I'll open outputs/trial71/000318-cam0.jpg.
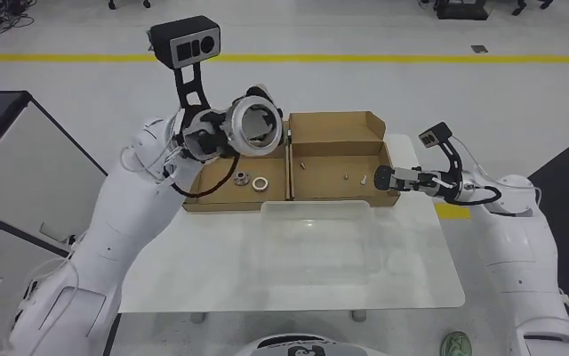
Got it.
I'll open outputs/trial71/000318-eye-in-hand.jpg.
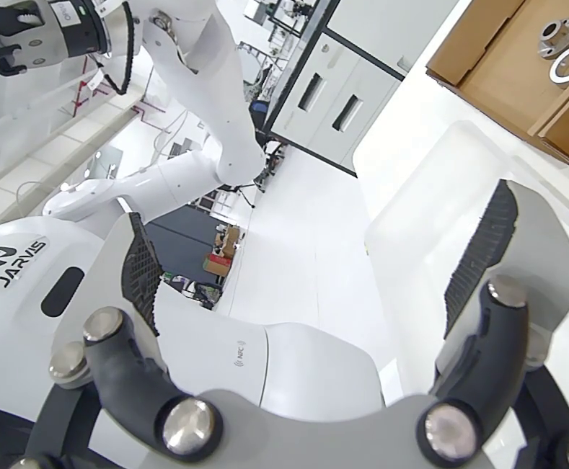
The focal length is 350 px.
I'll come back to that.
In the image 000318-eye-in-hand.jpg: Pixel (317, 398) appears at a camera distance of 466 mm.
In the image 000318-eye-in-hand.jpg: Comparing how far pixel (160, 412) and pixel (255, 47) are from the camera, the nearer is pixel (160, 412).
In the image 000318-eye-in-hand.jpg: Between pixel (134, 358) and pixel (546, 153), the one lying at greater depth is pixel (546, 153).
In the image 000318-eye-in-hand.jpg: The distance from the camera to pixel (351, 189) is 2769 mm.
